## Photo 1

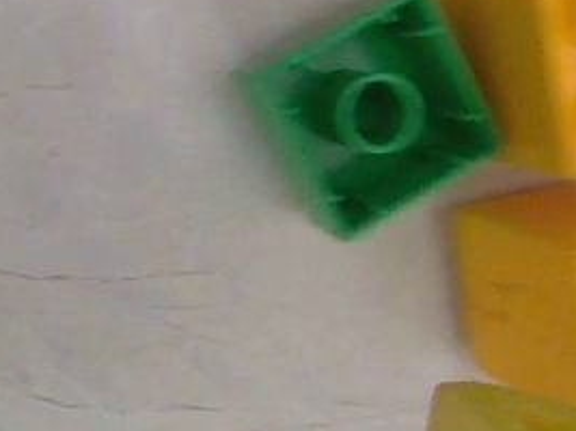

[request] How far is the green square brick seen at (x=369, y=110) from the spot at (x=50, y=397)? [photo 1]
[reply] 7.8 cm
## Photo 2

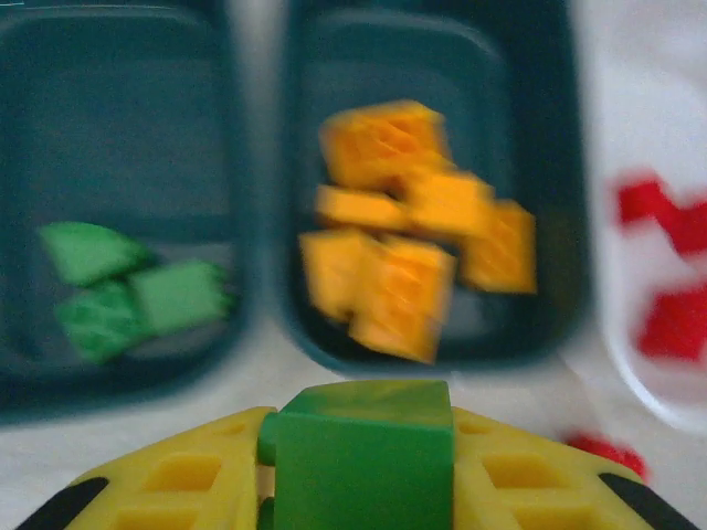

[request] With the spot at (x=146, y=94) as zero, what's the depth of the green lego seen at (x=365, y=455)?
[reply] -18.9 cm
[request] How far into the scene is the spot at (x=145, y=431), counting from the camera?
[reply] 23.3 cm
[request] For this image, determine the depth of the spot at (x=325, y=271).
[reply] 22.5 cm
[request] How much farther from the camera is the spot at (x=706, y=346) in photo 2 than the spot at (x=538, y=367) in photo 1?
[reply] 10.0 cm
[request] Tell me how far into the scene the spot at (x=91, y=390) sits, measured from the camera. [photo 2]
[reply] 21.8 cm
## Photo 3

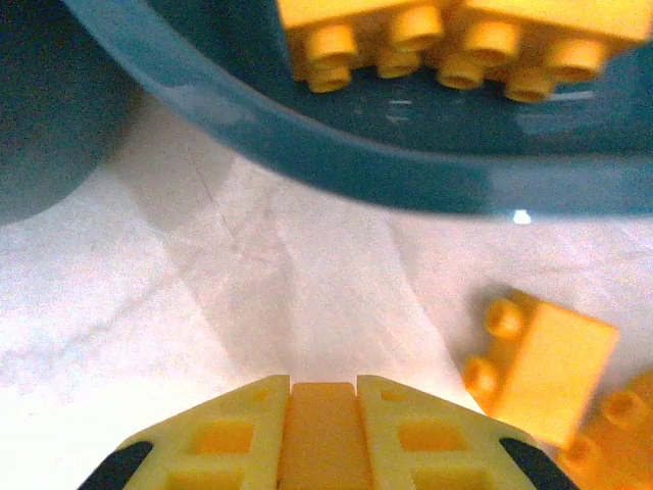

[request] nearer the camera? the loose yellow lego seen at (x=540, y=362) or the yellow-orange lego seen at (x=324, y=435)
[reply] the yellow-orange lego
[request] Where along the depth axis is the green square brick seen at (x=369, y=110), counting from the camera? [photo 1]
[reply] 14.9 cm
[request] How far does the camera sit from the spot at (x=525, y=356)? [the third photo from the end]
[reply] 15.4 cm
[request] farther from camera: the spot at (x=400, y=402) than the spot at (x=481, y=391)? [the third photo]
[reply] no
